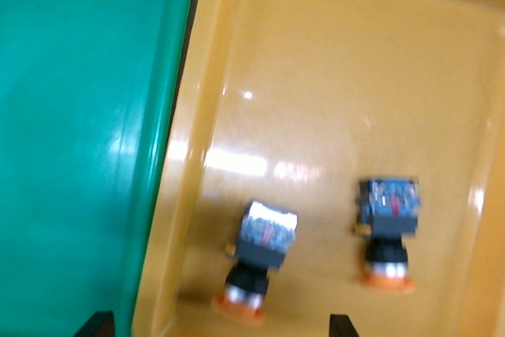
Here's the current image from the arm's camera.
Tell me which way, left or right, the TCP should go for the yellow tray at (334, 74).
The answer is right.

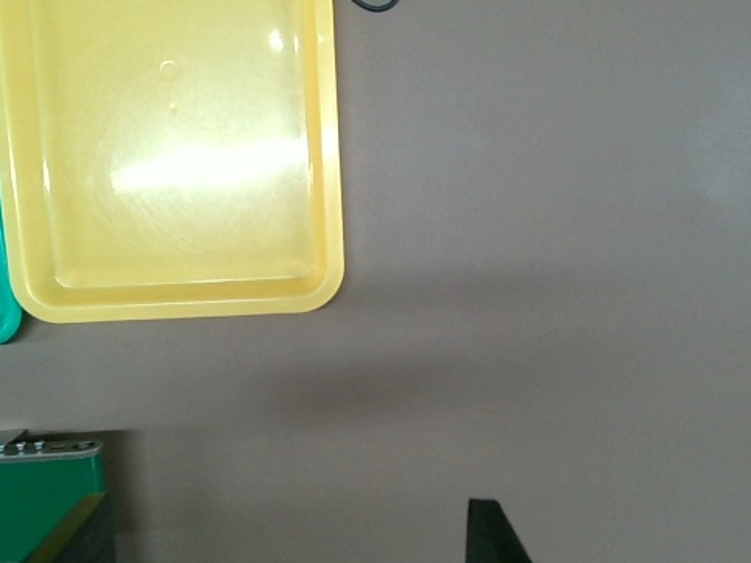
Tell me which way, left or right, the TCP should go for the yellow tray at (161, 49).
The answer is left.

